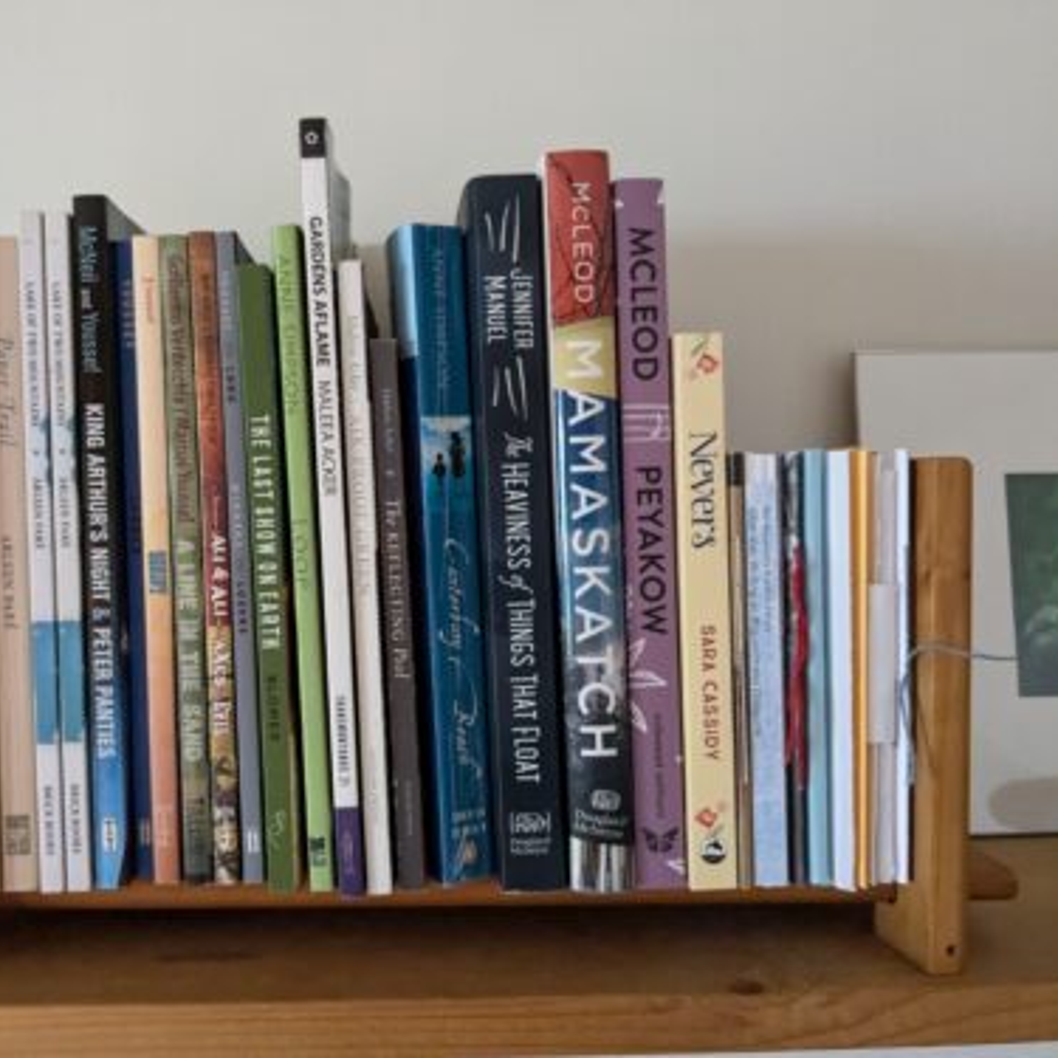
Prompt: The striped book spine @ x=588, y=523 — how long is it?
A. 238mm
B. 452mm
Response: A

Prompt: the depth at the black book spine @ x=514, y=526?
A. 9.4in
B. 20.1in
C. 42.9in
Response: B

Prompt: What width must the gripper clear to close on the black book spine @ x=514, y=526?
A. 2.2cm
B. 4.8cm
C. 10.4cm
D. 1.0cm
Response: A

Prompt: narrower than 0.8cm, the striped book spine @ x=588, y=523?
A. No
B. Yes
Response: A

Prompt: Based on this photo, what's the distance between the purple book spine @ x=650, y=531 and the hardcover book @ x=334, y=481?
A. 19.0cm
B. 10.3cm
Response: B

